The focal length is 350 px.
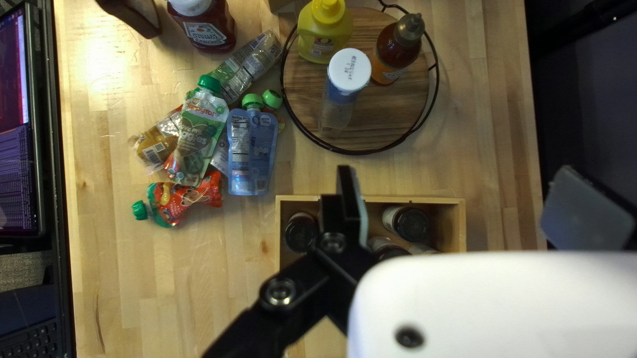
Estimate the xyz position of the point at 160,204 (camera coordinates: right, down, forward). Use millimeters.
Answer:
(-232, 48, 534)

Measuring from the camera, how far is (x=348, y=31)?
437 millimetres

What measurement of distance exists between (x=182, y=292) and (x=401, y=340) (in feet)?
1.807

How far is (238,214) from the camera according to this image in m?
0.555

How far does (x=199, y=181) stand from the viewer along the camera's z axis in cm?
52.4

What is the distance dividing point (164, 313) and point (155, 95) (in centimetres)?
34.6

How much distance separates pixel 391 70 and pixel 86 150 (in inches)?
18.94

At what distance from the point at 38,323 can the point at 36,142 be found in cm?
43.6

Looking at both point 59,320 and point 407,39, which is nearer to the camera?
point 407,39

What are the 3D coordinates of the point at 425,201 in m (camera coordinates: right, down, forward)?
(0.151, 0.037, 0.460)

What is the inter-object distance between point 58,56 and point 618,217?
69.6 centimetres

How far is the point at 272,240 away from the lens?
55.7 centimetres

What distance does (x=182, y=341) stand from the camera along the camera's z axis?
548 millimetres

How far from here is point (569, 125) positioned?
27.88 inches

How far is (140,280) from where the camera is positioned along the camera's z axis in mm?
548

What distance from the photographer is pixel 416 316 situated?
7.5 cm

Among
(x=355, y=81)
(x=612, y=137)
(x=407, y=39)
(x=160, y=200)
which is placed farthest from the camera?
(x=612, y=137)

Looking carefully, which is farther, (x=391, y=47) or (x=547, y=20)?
(x=547, y=20)

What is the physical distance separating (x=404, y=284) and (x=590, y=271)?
0.145 feet

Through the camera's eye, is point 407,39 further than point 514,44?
No

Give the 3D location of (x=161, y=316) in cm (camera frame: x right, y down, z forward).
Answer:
(-23.7, 22.6, 54.8)

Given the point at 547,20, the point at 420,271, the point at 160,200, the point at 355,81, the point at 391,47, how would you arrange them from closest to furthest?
the point at 420,271 < the point at 355,81 < the point at 391,47 < the point at 160,200 < the point at 547,20

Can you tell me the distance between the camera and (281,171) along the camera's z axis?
0.559m
